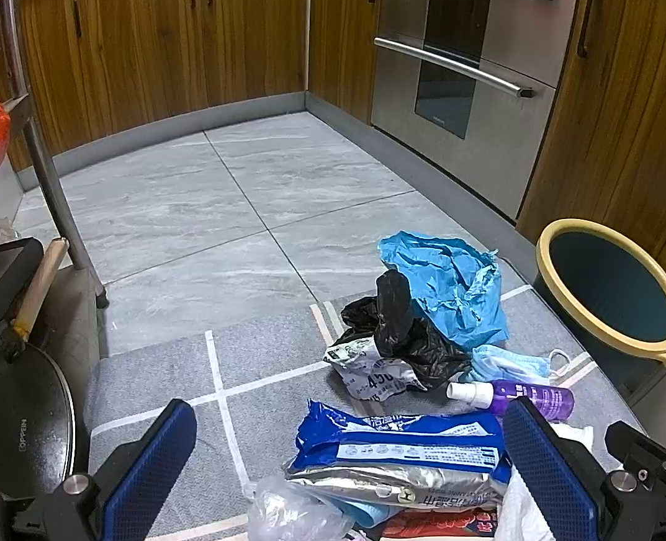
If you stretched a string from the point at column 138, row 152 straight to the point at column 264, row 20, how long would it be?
~67.4 cm.
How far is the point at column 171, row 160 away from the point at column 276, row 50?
~58.4 cm.
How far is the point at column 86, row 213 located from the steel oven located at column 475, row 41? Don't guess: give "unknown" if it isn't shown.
~112.8 cm.
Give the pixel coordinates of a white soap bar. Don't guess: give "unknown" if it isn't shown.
unknown
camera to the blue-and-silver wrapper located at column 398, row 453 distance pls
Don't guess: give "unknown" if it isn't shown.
~23.2 cm.
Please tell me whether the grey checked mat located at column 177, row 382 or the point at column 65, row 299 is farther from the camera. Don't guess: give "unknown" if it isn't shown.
The point at column 65, row 299.
